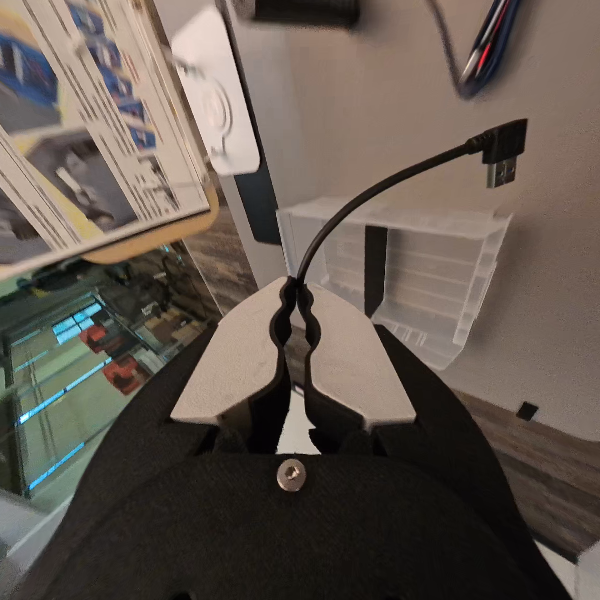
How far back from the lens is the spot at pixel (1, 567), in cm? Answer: It's roughly 206.5 cm from the lens.
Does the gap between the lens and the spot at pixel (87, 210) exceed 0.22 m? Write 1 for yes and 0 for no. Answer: 1
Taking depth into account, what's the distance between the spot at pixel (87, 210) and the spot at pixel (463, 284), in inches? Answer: Just about 22.1 in.
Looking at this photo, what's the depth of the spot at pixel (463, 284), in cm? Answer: Around 38.0 cm.
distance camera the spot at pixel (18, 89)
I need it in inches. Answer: I'd say 11.3 in.
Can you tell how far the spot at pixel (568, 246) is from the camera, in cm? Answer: Close to 28.3 cm.
